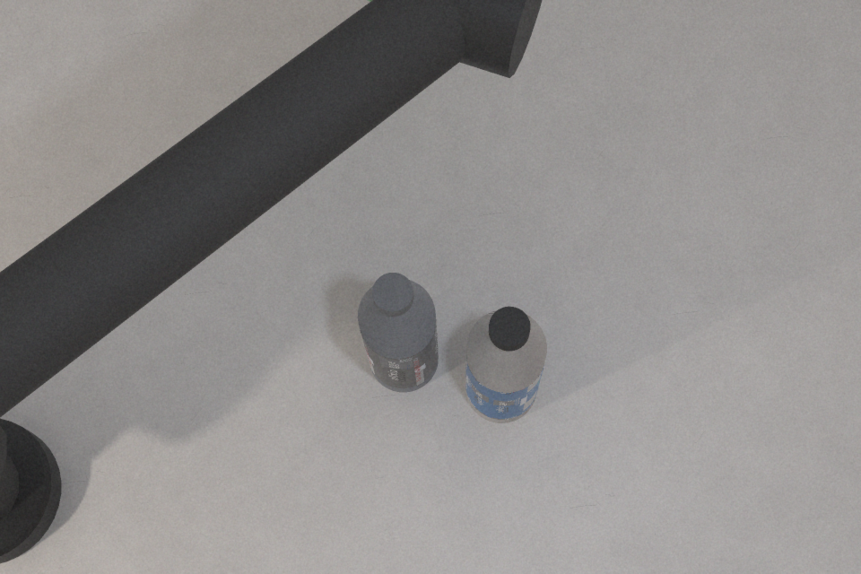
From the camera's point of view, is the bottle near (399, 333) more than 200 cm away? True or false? false
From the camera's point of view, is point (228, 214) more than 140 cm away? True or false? false
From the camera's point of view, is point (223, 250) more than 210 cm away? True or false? false
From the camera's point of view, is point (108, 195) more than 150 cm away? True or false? false
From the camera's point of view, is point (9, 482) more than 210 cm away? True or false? false
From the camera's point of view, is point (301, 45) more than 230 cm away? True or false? false
